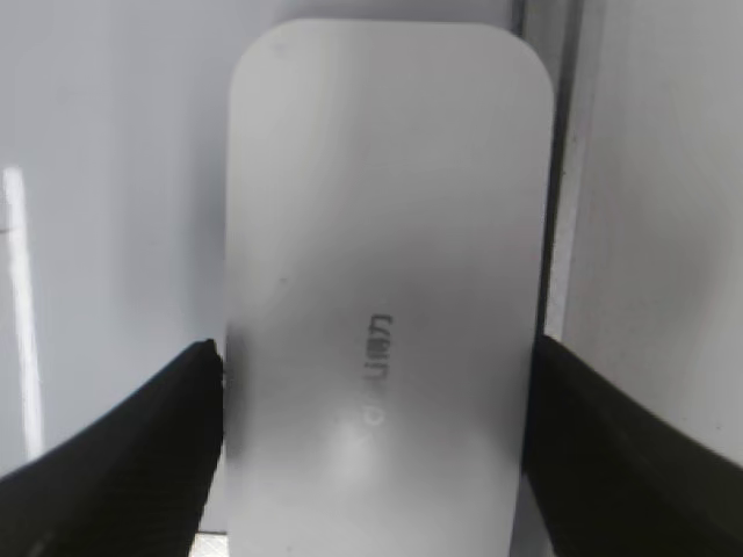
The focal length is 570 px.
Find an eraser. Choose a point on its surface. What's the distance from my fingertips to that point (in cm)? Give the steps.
Where the fingertips would meet: pixel (368, 376), depth ≈ 12.1 cm
Eraser: pixel (383, 209), depth ≈ 10.7 cm
Forward = object depth − fingertip depth = 10.7 − 12.1 = -1.4 cm
Right of the fingertips ≈ 0.3 cm
Down from the fingertips ≈ -3.4 cm
Total distance = √(forward² + right² + down²) = √((-1.4)² + 0.3² + (-3.4)²) = 3.7 cm
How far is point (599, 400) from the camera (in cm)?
9.2
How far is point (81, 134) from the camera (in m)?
0.138
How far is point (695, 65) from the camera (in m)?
0.135
